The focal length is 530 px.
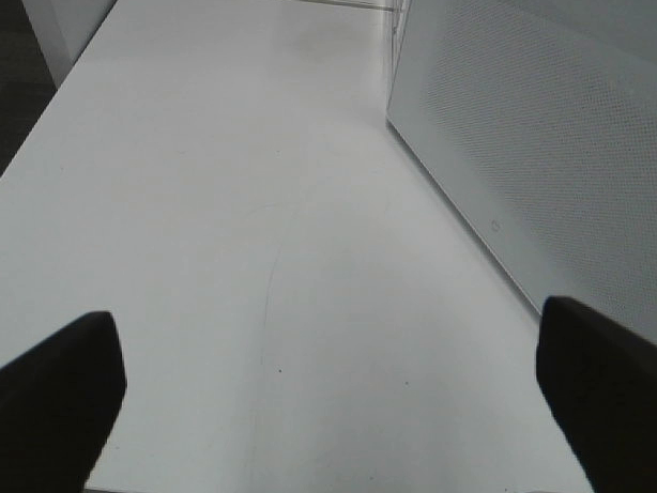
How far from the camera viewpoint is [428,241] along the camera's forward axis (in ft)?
1.533

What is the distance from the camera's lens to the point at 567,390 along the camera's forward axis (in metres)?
0.111

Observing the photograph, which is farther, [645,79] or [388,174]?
[388,174]

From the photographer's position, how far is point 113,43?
60.9 cm

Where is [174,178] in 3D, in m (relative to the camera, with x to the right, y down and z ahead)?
(-0.143, -0.064, 0.491)

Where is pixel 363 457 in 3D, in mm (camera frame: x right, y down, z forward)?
(23, 138, 356)

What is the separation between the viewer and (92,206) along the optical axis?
0.464m

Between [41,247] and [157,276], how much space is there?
0.328ft

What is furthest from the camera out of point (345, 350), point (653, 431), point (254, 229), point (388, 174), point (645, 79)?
point (388, 174)

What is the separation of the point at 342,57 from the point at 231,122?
0.174 metres

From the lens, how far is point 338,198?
49.1cm

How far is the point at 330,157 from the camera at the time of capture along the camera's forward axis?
52.1 centimetres

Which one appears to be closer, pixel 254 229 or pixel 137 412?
pixel 137 412

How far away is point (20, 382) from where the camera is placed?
0.089 metres

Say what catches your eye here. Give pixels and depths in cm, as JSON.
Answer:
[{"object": "white perforated panel", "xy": [548, 127], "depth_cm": 34.8}]

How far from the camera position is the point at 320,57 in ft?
2.036

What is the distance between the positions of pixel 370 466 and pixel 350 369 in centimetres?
6.7

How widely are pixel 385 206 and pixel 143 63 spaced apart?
0.326m
